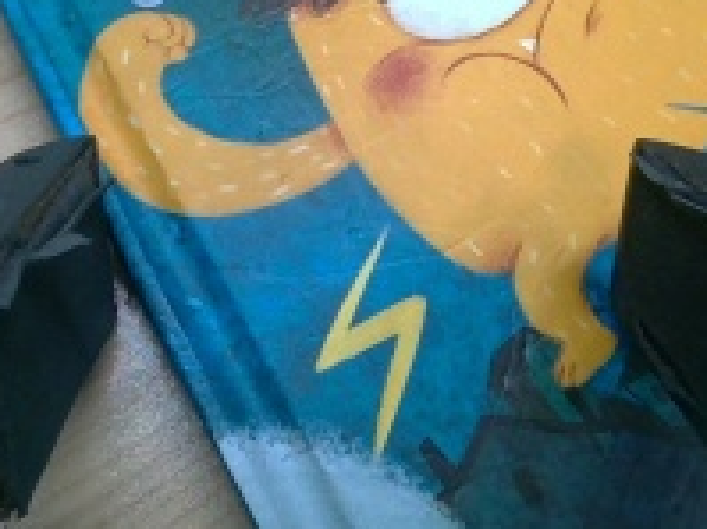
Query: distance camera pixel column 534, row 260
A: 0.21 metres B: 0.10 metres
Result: B
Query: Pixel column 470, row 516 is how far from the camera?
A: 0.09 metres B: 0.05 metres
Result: A
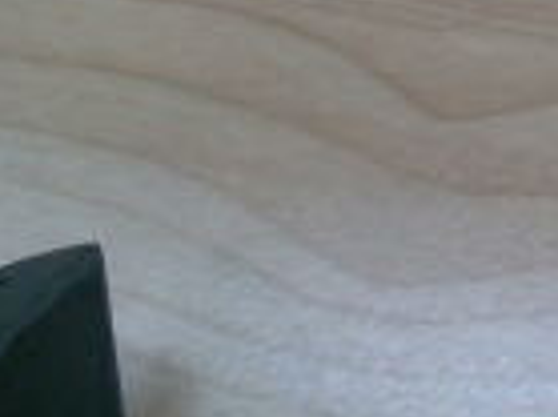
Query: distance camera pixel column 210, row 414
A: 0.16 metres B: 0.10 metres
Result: B
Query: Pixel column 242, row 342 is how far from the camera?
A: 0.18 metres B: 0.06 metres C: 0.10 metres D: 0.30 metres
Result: C
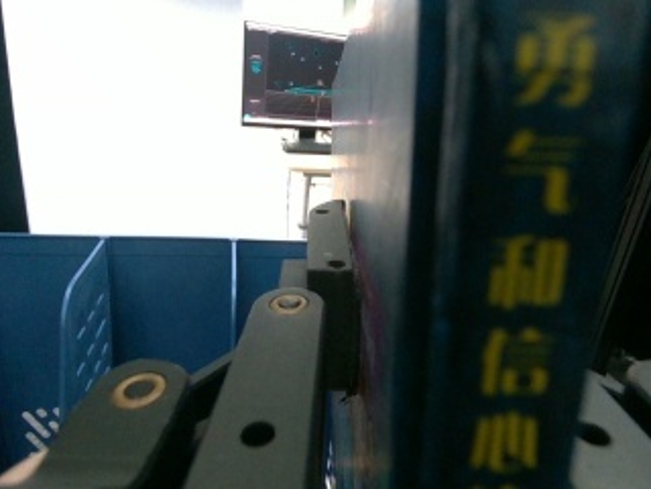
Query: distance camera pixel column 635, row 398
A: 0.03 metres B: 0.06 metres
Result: B
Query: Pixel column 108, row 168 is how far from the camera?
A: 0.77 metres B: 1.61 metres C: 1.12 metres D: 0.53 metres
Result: B
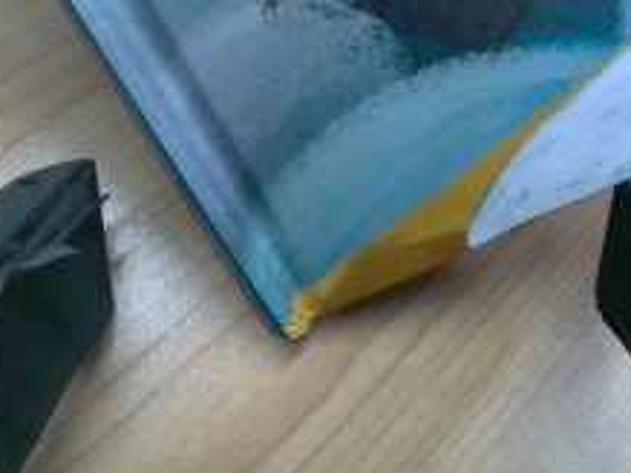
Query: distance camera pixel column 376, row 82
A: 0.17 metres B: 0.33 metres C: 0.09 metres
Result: C
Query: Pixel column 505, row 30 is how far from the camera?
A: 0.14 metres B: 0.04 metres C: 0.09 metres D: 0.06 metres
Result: C
